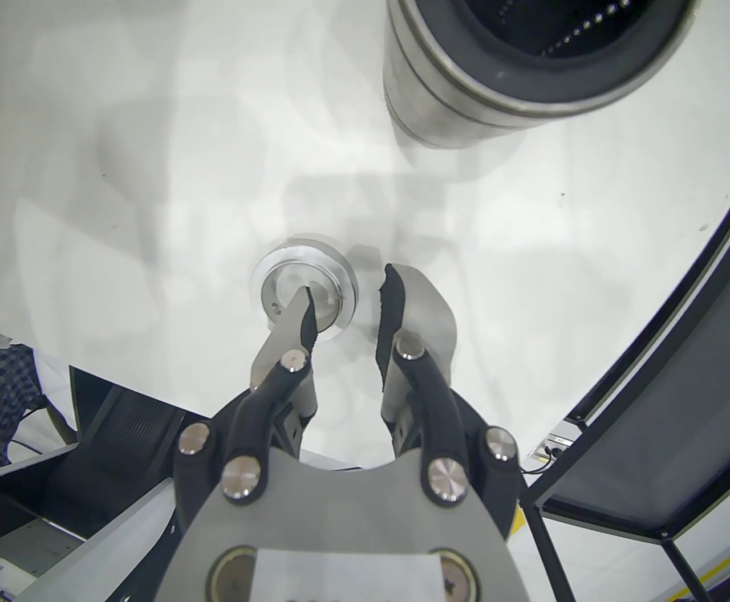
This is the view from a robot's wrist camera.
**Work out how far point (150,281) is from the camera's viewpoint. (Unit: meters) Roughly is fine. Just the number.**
0.14

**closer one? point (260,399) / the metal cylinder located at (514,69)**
metal cylinder located at (514,69)

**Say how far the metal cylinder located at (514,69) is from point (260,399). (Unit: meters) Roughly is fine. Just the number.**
0.09

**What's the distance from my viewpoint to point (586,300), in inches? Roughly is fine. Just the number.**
5

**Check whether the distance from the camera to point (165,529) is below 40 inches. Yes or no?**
yes

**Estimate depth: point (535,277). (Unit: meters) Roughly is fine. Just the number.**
0.12

